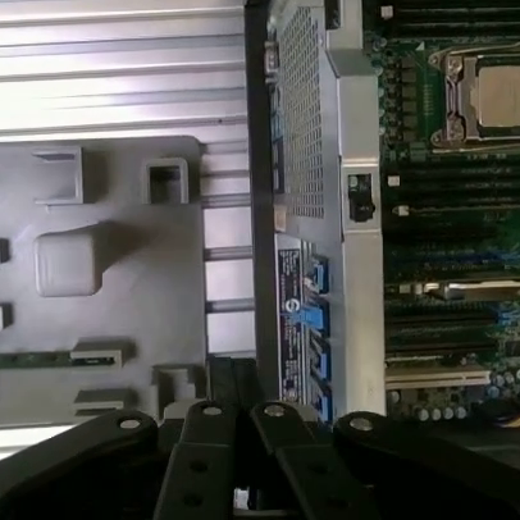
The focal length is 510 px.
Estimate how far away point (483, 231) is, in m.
0.36
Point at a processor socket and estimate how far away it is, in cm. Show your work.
Position in the image: (500, 87)
Opposite edges: (492, 46), (500, 148)
Apparent size = √((500 - 492)² + (148 - 46)²) = 102 px
True size ≈ 7.3 cm
Distance = focal length · true size / apparent size = 510 · 7.3 / 102 = 36.5 cm
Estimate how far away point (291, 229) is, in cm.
30.5
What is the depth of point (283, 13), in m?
0.30
